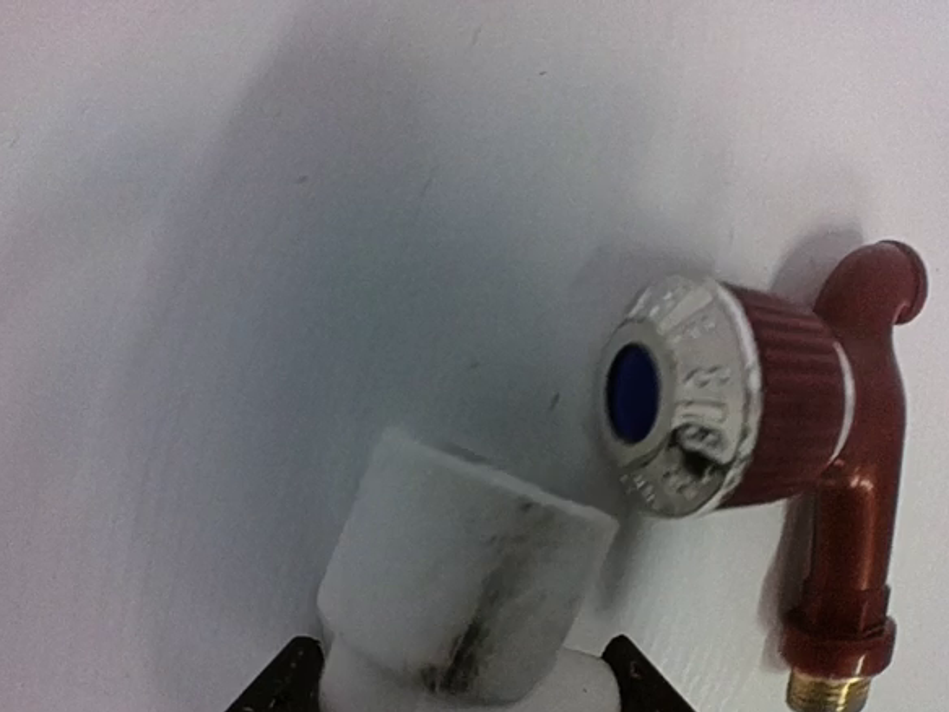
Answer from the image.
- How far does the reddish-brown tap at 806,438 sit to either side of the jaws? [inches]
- right by 2.0 inches
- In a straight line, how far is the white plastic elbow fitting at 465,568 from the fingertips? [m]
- roughly 0.035 metres
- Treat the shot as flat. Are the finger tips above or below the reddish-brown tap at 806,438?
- below
